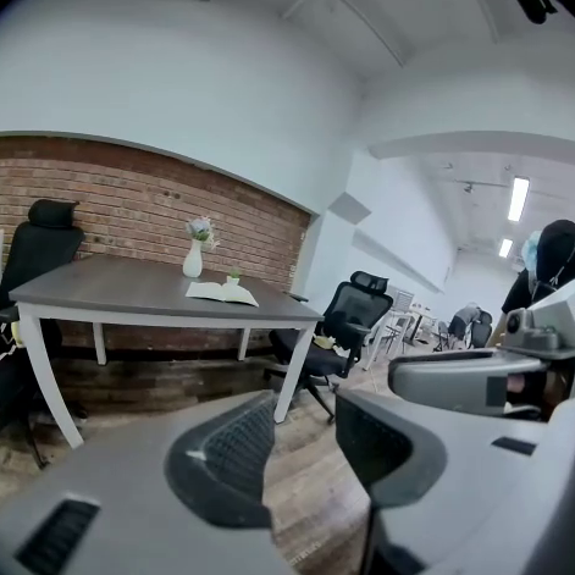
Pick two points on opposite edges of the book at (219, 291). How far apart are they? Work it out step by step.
True size ≈ 29.0 cm
Edges: (189, 287), (252, 296)
Size in pixels = √((252 - 189)² + (296 - 287)²) = 64 px
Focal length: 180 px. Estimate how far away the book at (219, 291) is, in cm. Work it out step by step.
Depth = focal length × true size / size in pixels = 180 × 29.0 / 64 = 81.6 cm
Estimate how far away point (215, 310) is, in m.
0.598
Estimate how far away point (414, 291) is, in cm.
380.8
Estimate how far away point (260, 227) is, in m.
1.395
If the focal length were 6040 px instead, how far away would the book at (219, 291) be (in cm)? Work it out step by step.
Depth = focal length × true size / size in pixels = 6040 × 29.0 / 64 = 2736.9 cm
